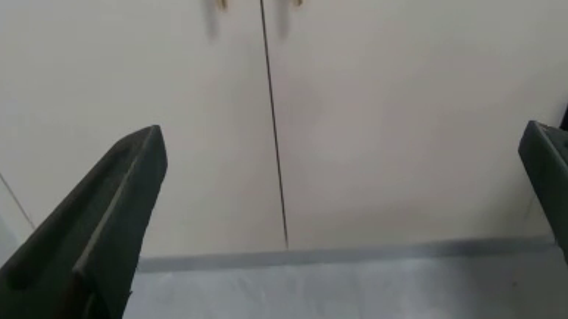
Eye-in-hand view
Camera-to-cabinet doors @ (431, 66) range? (in m) Leave out the unit.
0.600

What distance is the surface at (167, 268) from the camera at? (in m) Leave out the unit.
0.932

What's the distance from my viewpoint to the surface at (373, 135)? (in m) Leave out the unit.
0.674

Which is closest to the camera between the surface at (374, 93) and the surface at (22, 218)?
surface at (374, 93)

What's the camera depth reading for the surface at (306, 163)? (in m) Leave out the unit.
0.707

